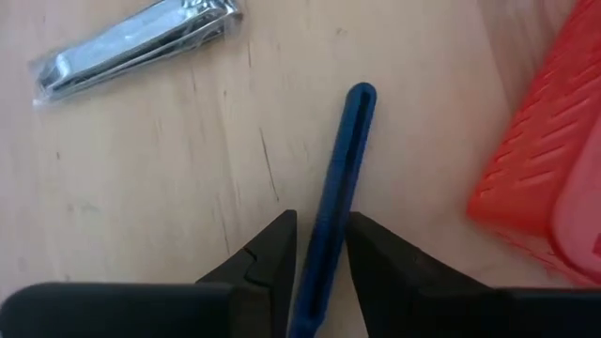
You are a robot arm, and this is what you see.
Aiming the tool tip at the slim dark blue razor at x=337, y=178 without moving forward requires 0.3 centimeters to the right and 1.7 centimeters up.
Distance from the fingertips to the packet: 9.2 centimeters.
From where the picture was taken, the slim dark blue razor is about 10.3 centimeters away.
